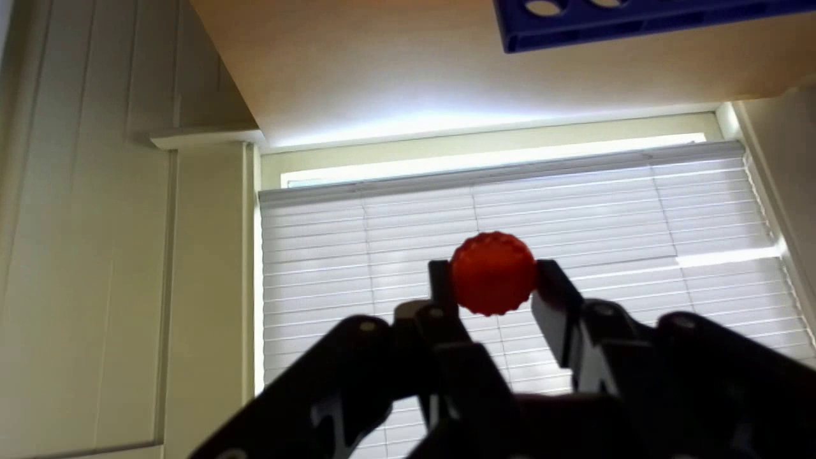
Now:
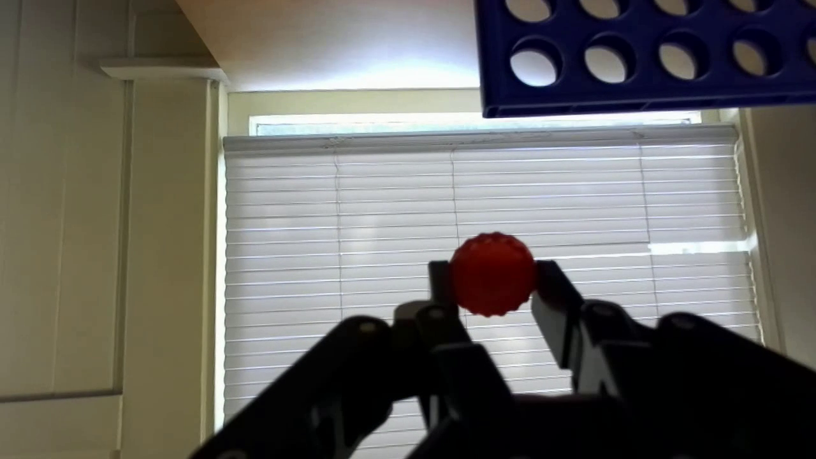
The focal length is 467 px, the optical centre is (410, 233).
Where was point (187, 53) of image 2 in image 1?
[226, 122]
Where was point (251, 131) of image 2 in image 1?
[283, 186]
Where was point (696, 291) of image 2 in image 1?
[735, 300]
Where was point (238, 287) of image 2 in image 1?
[275, 328]
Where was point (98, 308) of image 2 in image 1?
[142, 359]
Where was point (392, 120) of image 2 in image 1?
[412, 164]
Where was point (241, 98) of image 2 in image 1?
[273, 159]
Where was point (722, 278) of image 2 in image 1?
[758, 285]
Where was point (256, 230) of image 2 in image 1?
[291, 273]
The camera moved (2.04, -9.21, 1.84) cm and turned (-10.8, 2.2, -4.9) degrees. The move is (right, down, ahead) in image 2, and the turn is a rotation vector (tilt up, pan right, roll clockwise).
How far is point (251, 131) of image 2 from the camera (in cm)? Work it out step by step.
Same point in image 1: (283, 186)
Lens distortion: small
With the camera's turn undone = (283, 186) rotated by (10.8, -2.2, 4.9) degrees = (267, 81)
Shift in y = 81 − 131 = -50 px
Pixels from centre = 81 − 233 = -152 px
Depth = (focal length × move down − pixels from centre × move ahead) ÷ shift = (467 × (-9.21) − (-152) × 1.84) ÷ (-50) = (-4301.07 − (-279.68)) ÷ (-50) = -4021.39 ÷ (-50) = 80.4 cm
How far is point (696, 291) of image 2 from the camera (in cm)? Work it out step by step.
Same point in image 1: (735, 300)
Lens distortion: small
With the camera's turn undone = (735, 300) rotated by (10.8, -2.2, 4.9) degrees = (702, 237)
Shift in y = 237 − 291 = -54 px
Pixels from centre = 237 − 233 = 4 px
Depth = (focal length × move down − pixels from centre × move ahead) ÷ shift = (467 × (-9.21) − 4 × 1.84) ÷ (-54) = (-4301.07 − 7.36) ÷ (-54) = -4308.43 ÷ (-54) = 79.8 cm
